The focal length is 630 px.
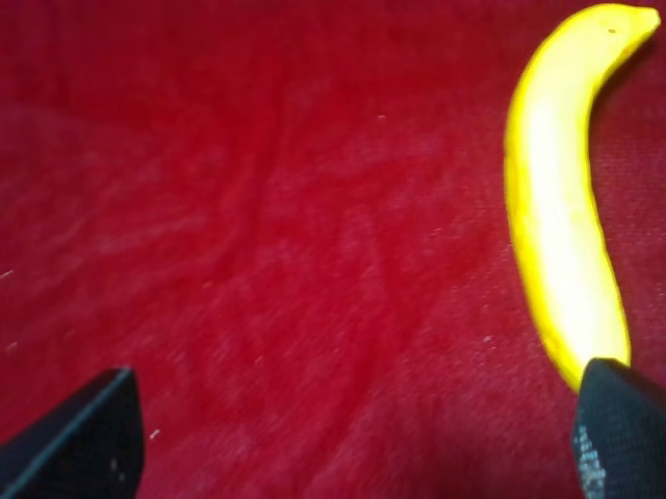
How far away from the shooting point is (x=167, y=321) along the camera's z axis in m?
0.308

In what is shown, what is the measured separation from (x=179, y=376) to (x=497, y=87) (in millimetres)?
214

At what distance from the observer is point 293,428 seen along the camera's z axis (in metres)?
0.302

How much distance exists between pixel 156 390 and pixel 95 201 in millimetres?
98

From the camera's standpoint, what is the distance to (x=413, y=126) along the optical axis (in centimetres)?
32.2

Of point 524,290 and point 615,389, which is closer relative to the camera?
point 615,389

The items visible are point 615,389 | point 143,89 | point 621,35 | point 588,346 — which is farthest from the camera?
point 143,89

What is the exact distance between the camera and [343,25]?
0.331 metres

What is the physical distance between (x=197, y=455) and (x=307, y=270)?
101 millimetres

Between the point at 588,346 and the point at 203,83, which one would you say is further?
the point at 203,83

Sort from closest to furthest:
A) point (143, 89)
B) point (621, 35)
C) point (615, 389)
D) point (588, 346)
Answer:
point (615, 389)
point (588, 346)
point (621, 35)
point (143, 89)

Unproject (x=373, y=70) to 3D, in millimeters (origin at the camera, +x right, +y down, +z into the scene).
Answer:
(21, -91, 327)

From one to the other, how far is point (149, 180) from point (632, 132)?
0.243 meters

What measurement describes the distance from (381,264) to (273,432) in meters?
0.096

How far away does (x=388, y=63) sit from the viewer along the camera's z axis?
328 mm

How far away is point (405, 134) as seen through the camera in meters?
0.322

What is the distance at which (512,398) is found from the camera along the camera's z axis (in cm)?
30.5

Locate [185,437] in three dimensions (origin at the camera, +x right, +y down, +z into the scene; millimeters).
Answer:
(-69, 90, 301)

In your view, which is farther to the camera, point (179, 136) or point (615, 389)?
point (179, 136)

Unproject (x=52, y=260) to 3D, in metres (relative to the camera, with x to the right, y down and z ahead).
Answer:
(-0.136, 0.007, 0.312)

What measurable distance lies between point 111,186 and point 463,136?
0.585ft

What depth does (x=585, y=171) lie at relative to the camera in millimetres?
284

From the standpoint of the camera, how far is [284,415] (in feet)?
0.993
